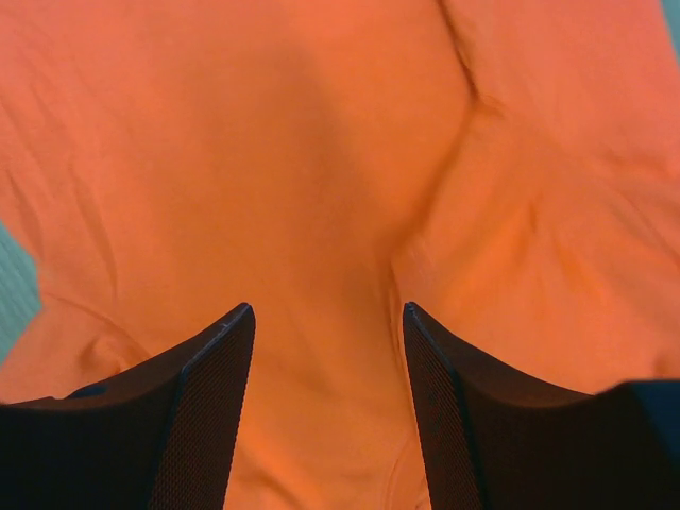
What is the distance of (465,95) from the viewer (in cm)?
20.5

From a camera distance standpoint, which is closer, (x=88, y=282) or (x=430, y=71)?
(x=430, y=71)

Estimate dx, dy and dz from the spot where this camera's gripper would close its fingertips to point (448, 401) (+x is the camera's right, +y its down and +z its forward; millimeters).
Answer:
(28, 10, -64)

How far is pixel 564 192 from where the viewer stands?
21.4 centimetres

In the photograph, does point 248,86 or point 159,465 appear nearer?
point 159,465

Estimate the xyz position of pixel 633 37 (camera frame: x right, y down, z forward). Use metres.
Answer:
(0.141, -0.106, 0.199)

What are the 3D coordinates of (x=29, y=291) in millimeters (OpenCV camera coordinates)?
(-173, 19, 227)

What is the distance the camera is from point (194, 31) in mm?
200

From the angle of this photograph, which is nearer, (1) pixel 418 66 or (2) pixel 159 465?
(2) pixel 159 465

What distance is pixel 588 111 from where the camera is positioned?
0.206 meters

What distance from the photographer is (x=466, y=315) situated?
0.226 metres

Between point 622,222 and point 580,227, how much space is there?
0.87 inches

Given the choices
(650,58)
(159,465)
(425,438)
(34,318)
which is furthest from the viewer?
(34,318)

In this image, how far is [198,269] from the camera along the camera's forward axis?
0.223 m

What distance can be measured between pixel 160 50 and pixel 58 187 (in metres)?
0.089

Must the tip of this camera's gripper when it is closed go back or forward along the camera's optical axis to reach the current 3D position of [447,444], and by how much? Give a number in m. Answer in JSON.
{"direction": "back", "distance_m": 0.063}

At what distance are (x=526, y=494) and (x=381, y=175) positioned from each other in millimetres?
173

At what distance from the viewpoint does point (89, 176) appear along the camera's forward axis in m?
0.214

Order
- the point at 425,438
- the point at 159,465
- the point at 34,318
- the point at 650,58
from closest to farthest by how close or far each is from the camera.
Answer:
1. the point at 159,465
2. the point at 425,438
3. the point at 650,58
4. the point at 34,318

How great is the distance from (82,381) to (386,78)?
0.771 ft

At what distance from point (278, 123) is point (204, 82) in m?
0.041

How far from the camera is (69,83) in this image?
20.6 centimetres

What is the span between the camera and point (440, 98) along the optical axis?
0.674 feet

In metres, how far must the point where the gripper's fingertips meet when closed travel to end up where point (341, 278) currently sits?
0.074

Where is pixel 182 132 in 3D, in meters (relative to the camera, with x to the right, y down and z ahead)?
(-0.081, -0.063, 0.209)

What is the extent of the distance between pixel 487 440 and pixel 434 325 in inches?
2.27

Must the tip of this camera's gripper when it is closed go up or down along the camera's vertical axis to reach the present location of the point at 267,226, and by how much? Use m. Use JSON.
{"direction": "up", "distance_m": 0.035}
